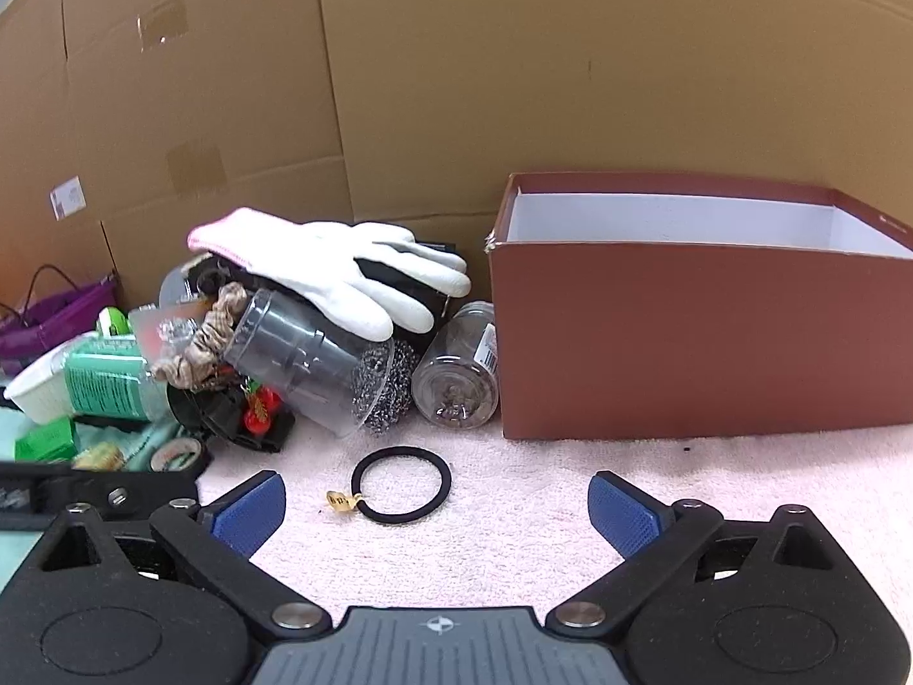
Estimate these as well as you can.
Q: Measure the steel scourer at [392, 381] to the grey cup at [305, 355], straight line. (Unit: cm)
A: 4.7 centimetres
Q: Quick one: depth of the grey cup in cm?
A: 23.4 centimetres
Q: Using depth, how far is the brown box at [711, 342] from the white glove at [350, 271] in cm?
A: 18.4 centimetres
